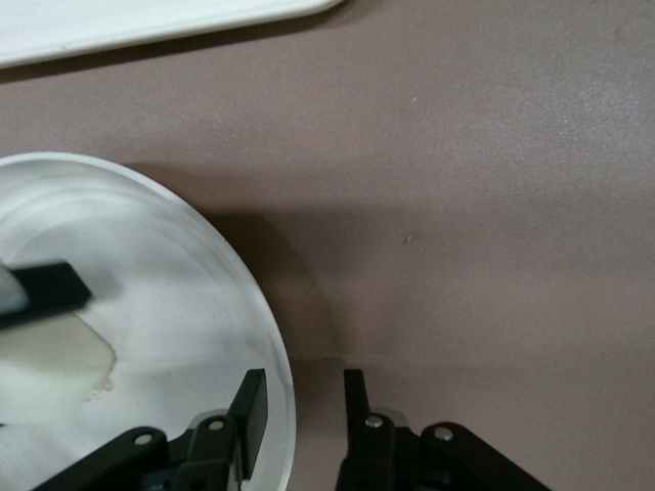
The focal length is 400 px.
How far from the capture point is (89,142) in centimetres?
17.5

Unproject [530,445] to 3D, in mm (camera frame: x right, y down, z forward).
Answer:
(80, 80, 157)

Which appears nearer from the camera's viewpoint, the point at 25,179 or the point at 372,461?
the point at 372,461

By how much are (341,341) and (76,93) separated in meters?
0.16

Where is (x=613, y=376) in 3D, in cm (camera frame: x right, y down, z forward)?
(10.6, 4.9, 14.7)

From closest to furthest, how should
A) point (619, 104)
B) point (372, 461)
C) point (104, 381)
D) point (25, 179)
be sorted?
point (372, 461), point (619, 104), point (25, 179), point (104, 381)

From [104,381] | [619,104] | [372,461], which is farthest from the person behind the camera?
[104,381]

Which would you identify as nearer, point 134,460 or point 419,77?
point 134,460

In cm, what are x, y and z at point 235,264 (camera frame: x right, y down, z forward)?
(-3.7, 0.7, 15.7)

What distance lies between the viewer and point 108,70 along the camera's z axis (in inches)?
6.61

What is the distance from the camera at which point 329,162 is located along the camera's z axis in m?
0.16

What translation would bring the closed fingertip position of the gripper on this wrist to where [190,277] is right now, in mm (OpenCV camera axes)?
(-50, -46, 9)

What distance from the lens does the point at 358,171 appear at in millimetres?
154

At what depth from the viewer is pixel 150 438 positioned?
0.357 ft

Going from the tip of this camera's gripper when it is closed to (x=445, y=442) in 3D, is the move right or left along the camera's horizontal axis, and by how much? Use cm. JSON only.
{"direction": "right", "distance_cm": 4.1}

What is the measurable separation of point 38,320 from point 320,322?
109 millimetres

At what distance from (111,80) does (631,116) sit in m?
0.20

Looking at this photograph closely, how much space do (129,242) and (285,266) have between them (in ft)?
0.23

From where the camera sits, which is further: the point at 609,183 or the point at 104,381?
the point at 104,381

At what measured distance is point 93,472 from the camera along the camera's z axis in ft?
0.31

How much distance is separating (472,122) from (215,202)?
106mm

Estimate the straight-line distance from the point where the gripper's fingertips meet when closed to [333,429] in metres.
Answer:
0.03

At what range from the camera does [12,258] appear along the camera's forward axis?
7.29 inches

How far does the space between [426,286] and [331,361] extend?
0.05 m

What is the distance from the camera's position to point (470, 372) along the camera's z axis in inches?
6.20

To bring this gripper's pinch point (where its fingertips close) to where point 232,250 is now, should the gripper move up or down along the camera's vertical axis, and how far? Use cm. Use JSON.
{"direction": "up", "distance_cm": 5.9}

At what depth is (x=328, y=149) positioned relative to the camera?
0.509ft
